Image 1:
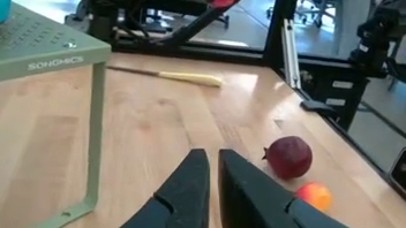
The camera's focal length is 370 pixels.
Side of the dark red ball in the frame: right.
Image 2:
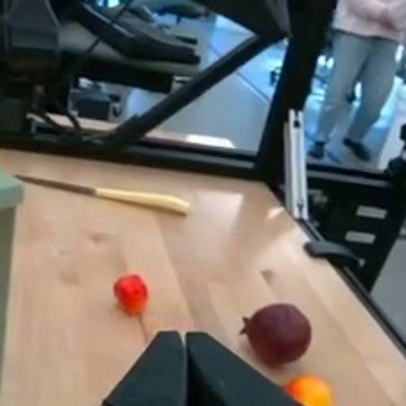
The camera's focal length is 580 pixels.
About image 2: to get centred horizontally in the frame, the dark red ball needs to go left.
